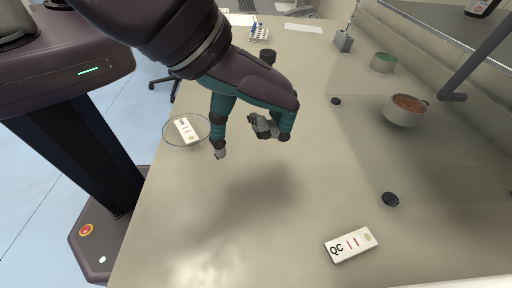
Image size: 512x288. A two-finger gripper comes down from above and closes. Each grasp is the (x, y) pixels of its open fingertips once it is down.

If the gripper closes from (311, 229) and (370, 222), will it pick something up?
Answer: No

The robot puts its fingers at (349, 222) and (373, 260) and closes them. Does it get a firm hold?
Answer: Yes

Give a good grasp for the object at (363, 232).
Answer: [[317, 248], [379, 240]]

